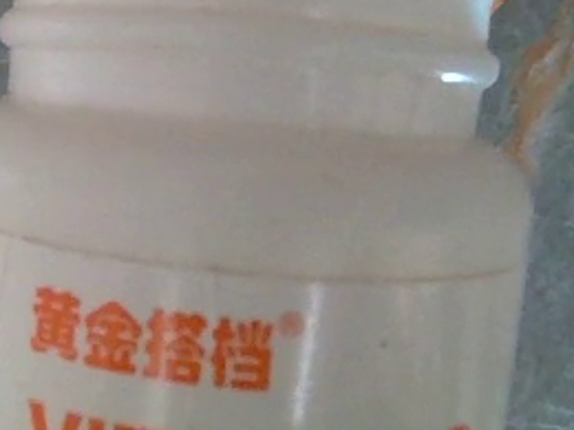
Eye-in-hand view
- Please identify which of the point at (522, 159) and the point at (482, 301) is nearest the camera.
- the point at (482, 301)
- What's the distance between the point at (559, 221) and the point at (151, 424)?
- approx. 8.1 cm
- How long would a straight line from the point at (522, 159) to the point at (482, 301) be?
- approx. 5.8 cm
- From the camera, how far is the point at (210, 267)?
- approx. 5.4 cm
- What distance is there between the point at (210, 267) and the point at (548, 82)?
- approx. 7.0 cm
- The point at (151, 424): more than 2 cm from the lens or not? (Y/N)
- Y
